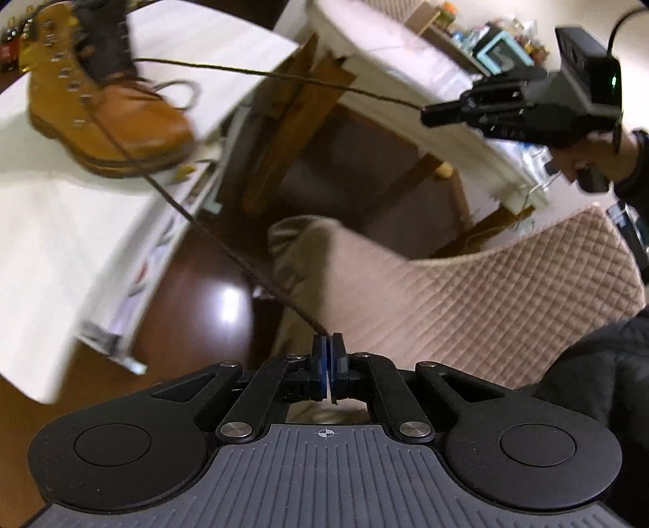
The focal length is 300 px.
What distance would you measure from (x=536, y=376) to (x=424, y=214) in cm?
130.4

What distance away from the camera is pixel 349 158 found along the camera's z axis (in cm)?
154.3

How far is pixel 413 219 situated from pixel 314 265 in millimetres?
1051

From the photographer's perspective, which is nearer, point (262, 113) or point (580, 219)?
point (580, 219)

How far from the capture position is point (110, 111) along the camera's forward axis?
8.57 inches

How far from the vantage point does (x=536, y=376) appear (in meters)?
0.50

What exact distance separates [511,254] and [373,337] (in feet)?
1.33

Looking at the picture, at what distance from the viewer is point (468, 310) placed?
0.69 meters

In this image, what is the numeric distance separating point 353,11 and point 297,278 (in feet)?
2.86

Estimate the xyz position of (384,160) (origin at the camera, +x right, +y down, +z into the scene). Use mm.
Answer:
(357, -644, 1708)

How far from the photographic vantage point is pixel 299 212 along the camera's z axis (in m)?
1.22

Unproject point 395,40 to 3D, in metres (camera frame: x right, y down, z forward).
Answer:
(0.221, -0.706, 0.725)

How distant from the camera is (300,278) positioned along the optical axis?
0.81 metres

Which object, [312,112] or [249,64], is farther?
[312,112]

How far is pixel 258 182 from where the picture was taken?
974 millimetres

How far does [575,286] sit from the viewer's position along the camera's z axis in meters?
0.49

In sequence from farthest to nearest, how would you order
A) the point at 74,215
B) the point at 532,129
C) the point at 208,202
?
the point at 208,202 > the point at 74,215 > the point at 532,129

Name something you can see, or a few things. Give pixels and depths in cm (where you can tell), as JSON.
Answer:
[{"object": "boot", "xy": [97, 110], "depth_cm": 20.9}, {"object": "lace", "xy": [227, 248]}]
